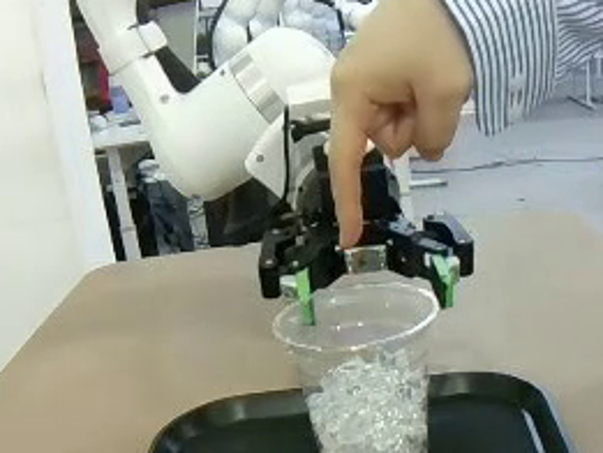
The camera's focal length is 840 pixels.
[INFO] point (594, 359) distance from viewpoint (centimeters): 56
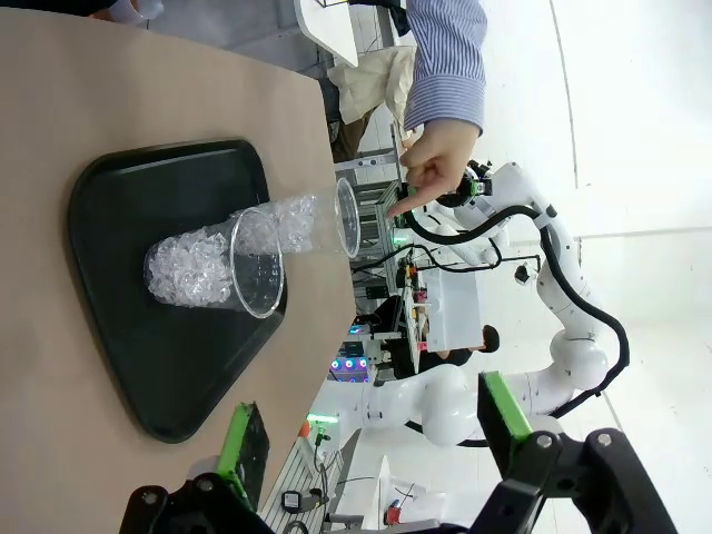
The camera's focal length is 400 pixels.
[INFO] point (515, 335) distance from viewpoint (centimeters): 444
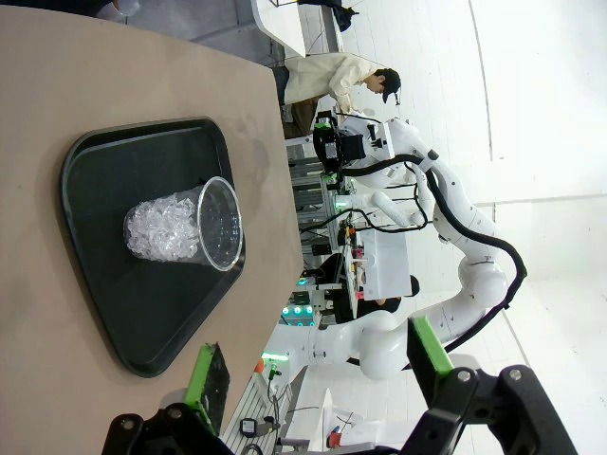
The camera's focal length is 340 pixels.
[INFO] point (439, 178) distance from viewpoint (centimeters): 77
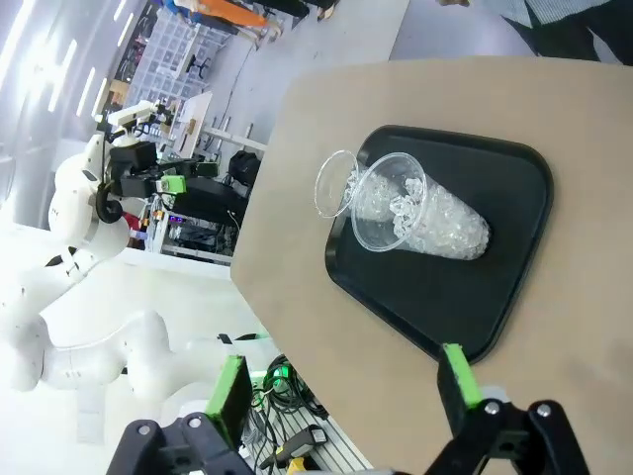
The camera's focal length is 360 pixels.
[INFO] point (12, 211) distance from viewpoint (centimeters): 323
